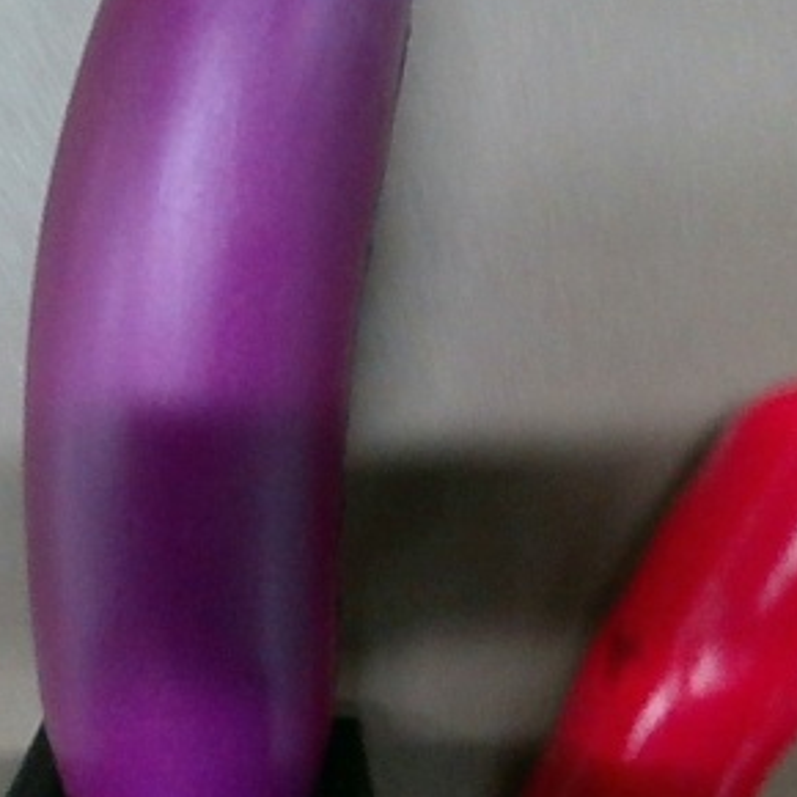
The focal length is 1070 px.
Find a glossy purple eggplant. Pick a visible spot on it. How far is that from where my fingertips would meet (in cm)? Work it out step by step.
Where the fingertips would meet: at (199, 777), depth ≈ 16.4 cm
Glossy purple eggplant: at (232, 108), depth ≈ 10.3 cm
Ahead = object depth − fingertip depth = 10.3 − 16.4 = -6.1 cm
Right of the fingertips ≈ 0.7 cm
Down from the fingertips ≈ -8.8 cm
Straight-line distance = √(ahead² + right² + down²) = √((-6.1)² + 0.7² + (-8.8)²) = 10.7 cm
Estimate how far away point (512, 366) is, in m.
0.162
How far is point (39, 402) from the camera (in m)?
0.112
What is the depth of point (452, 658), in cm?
16.5
